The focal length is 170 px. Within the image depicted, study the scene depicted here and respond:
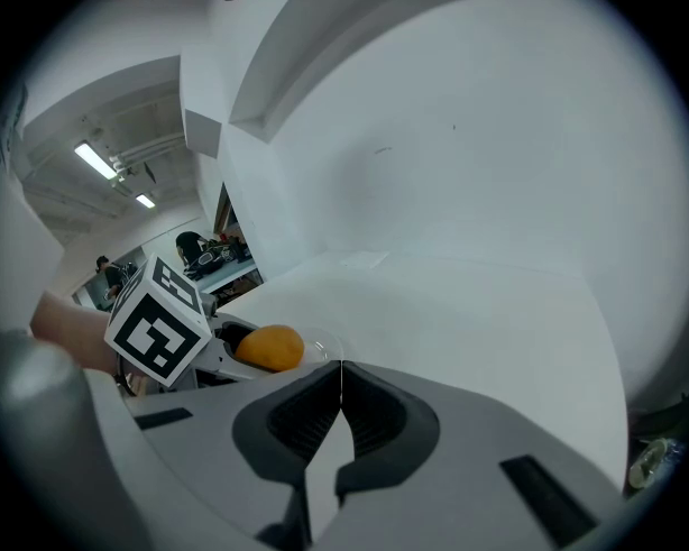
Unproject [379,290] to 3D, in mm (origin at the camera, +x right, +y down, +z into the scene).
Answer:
(73, 30, 346)

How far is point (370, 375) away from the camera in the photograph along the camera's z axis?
8.5 cm

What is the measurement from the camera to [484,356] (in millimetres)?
157

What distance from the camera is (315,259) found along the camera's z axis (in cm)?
64.7

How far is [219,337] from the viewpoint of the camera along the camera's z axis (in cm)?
17.2

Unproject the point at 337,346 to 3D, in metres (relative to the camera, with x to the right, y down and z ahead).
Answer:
(-0.011, 0.107, 0.246)

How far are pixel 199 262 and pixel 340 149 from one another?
5.477 ft

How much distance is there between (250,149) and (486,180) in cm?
89.5

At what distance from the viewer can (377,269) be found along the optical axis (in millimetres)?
425

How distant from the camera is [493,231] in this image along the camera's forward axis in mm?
272

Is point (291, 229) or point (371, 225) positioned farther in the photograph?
point (291, 229)

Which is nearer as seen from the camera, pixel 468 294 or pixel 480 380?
pixel 480 380

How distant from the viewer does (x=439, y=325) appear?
8.72 inches

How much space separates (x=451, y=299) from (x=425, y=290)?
5.3 centimetres

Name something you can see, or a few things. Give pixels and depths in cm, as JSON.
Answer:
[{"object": "food", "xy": [269, 349], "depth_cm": 17.9}]

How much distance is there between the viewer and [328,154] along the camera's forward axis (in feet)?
1.54

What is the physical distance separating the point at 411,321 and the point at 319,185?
0.55 metres

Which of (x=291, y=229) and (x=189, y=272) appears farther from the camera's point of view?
(x=189, y=272)
